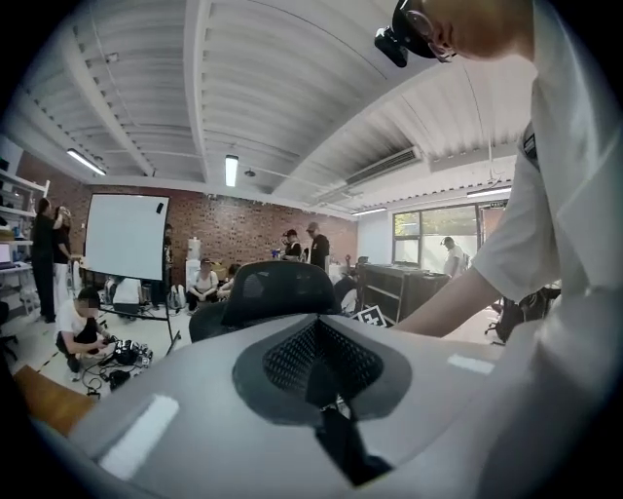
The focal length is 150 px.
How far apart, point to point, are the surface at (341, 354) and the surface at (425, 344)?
5.1 centimeters
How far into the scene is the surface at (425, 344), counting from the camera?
5.6 centimeters
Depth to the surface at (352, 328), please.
8.6 centimeters
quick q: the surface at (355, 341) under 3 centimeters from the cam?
No
